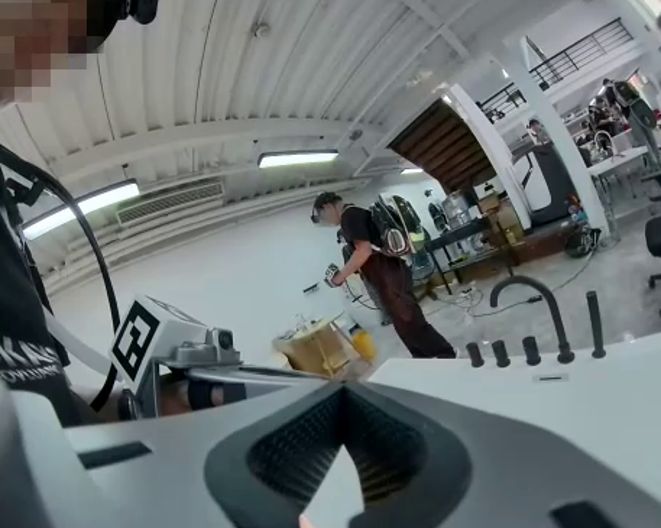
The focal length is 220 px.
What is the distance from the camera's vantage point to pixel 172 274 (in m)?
2.367

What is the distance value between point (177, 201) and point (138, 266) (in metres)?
1.019

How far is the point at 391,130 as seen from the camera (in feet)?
9.282

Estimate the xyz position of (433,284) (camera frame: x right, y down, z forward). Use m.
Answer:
(1.449, 0.280, 2.887)

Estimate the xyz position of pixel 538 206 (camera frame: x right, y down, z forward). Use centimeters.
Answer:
(260.7, -76.4, 205.6)

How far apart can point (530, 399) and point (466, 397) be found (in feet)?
0.617

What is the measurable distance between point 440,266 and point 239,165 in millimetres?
2766

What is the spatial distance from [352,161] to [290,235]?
1.612m

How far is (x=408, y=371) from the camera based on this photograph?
2.607 feet

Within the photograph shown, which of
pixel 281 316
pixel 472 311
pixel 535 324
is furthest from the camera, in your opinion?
pixel 281 316

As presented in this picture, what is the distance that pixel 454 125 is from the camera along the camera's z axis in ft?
8.952

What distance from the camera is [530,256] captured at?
2.042 metres

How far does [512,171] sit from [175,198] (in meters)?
4.032

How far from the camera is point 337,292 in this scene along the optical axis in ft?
11.053

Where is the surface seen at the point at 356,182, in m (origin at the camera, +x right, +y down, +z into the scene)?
(0.455, -1.451, 3.769)

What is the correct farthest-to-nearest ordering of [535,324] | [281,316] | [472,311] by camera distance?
[281,316] → [472,311] → [535,324]

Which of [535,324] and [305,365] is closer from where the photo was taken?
[535,324]

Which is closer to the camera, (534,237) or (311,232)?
(534,237)

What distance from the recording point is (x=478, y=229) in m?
2.101

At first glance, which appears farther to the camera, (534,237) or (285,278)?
(285,278)

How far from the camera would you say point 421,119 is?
2805mm

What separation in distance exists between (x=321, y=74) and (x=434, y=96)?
62.22 inches

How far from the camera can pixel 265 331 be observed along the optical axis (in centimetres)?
271.0
